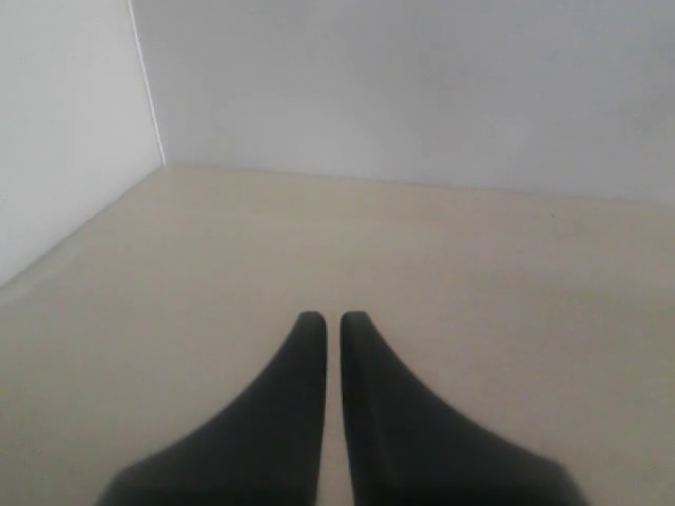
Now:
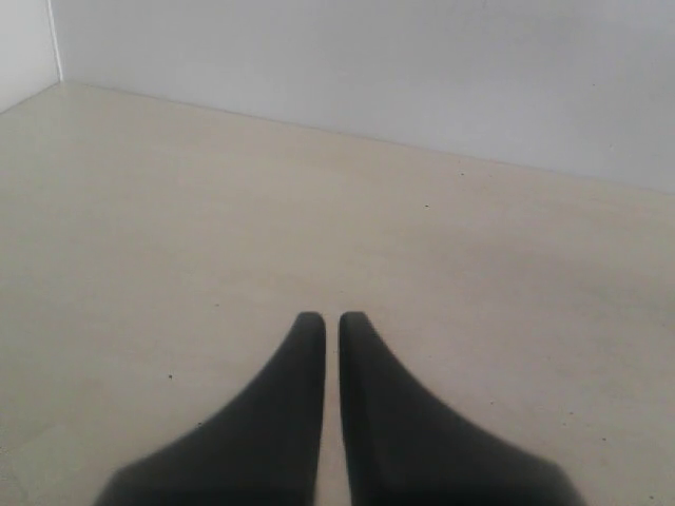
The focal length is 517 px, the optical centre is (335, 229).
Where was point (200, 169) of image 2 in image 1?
[288, 231]
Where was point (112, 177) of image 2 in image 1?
[211, 247]
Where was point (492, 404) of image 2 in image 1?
[604, 464]
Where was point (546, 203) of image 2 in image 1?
[645, 236]
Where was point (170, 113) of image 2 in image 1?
[257, 179]
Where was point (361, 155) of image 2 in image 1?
[440, 201]
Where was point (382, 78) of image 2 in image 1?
[455, 126]
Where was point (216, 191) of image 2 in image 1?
[304, 251]
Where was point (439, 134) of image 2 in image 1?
[519, 173]
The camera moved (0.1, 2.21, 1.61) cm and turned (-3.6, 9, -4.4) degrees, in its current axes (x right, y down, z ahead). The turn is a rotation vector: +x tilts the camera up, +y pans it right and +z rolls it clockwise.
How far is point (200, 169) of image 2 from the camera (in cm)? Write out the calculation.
Same point in image 1: (288, 231)
Lens distortion: small
Corrected for the turn = (288, 231) rotated by (3.6, -9, 4.4) degrees = (205, 191)
Parallax in y = 191 − 169 = 22 px
Pixels from centre = 191 − 229 = -38 px
Depth = (focal length × move down − pixels from centre × move ahead) ÷ parallax = (517 × 2.21 − (-38) × 1.61) ÷ 22 = (1142.57 − (-61.18)) ÷ 22 = 1203.75 ÷ 22 = 54.7 cm
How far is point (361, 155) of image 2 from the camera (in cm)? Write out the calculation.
Same point in image 1: (440, 201)
Lens distortion: small
Corrected for the turn = (440, 201) rotated by (3.6, -9, 4.4) degrees = (361, 174)
Parallax in y = 174 − 155 = 19 px
Pixels from centre = 174 − 229 = -55 px
Depth = (focal length × move down − pixels from centre × move ahead) ÷ parallax = (517 × 2.21 − (-55) × 1.61) ÷ 19 = (1142.57 − (-88.55)) ÷ 19 = 1231.12 ÷ 19 = 64.8 cm
